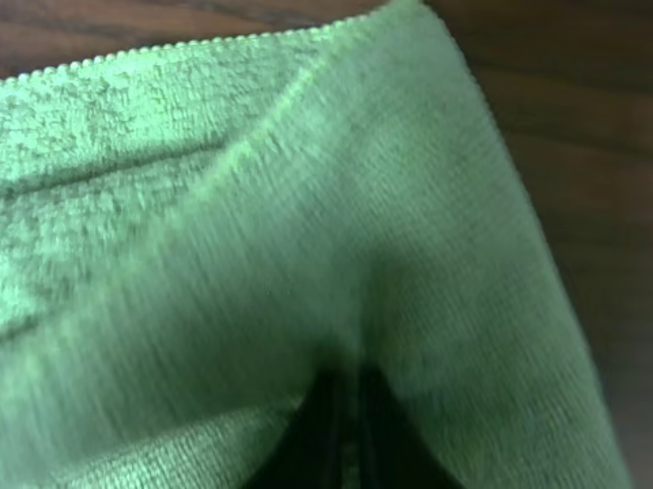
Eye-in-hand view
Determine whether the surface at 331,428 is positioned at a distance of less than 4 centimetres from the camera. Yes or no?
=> No
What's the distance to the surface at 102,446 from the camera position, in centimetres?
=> 10.3 centimetres
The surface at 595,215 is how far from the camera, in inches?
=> 3.9 inches
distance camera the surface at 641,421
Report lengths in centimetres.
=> 10.1 centimetres
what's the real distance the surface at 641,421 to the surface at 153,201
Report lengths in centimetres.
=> 12.6 centimetres
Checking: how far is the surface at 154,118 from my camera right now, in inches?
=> 4.1 inches
